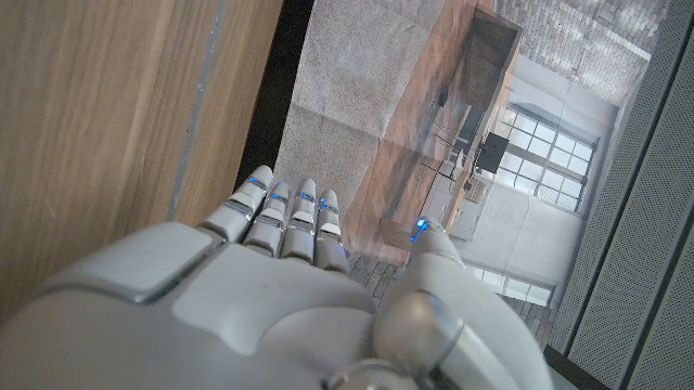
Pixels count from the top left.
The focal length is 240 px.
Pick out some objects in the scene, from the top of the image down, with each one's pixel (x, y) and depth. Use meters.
- wooden panel: [492, 39], 0.509 m
- wooden panel: [243, 46], 0.336 m
- grey perforated panel: [468, 130], 0.529 m
- grey perforated panel: [477, 190], 0.553 m
- wooden panel: [394, 234], 0.535 m

